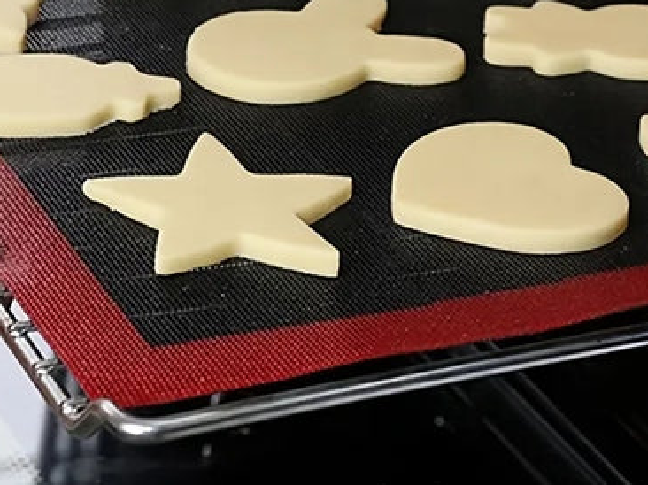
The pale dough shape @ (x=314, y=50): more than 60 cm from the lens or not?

Yes.

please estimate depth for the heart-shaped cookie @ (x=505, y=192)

Approx. 97.3 cm.

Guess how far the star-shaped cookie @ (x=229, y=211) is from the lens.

Approx. 95.3 cm.

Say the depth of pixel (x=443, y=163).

Approx. 98.5 cm.

